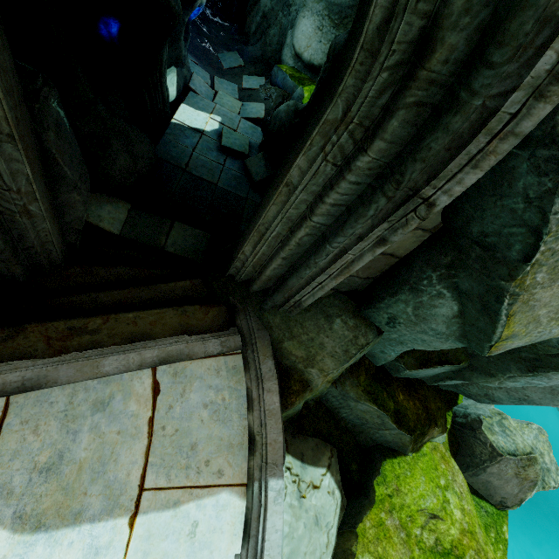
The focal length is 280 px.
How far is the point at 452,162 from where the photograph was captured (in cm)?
199

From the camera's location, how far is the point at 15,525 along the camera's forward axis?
2635 mm

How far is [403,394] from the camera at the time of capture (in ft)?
16.4

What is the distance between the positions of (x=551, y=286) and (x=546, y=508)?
2278cm

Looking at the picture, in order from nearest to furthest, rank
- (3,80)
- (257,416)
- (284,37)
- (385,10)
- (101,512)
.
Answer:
(385,10), (3,80), (101,512), (257,416), (284,37)

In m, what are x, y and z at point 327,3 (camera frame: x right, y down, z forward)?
(1.47, -8.41, 8.50)

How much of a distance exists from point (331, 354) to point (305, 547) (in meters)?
2.79

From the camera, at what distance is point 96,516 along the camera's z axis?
9.48 feet

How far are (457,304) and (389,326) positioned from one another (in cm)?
96

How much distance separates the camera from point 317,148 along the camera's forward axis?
2.60 m

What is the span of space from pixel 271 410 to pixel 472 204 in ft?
11.2

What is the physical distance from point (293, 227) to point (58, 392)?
3301mm

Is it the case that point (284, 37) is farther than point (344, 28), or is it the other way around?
point (284, 37)

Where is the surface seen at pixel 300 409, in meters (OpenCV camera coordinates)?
(0.35, 2.24, 4.83)

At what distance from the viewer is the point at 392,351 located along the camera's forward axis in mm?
4301

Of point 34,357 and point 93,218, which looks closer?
point 34,357

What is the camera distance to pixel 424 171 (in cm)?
216

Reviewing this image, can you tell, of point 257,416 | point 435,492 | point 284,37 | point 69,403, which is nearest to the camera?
point 69,403

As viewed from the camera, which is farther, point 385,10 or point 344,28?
point 344,28

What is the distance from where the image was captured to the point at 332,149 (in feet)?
8.12

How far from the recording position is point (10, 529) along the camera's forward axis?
2.61 metres

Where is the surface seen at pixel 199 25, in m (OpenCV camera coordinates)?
(-2.97, -9.43, 10.38)

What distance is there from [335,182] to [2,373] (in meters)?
4.10
